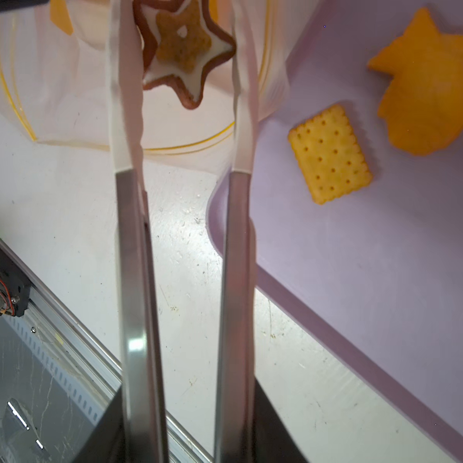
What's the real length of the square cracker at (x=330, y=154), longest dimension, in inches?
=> About 1.9 inches, I think.
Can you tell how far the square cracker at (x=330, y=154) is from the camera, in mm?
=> It's 159 millimeters away.
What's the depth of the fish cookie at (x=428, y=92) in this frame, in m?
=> Approximately 0.129 meters.
